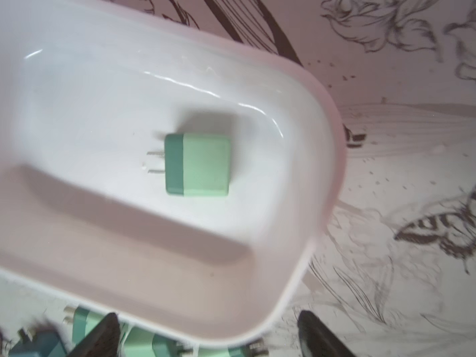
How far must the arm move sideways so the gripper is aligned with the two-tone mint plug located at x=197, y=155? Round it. Left 1 cm.
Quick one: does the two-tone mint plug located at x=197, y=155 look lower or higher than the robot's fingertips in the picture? Higher.
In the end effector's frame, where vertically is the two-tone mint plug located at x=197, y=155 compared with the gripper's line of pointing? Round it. Up 4 cm.
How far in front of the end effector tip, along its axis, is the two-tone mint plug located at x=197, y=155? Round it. 9 cm.
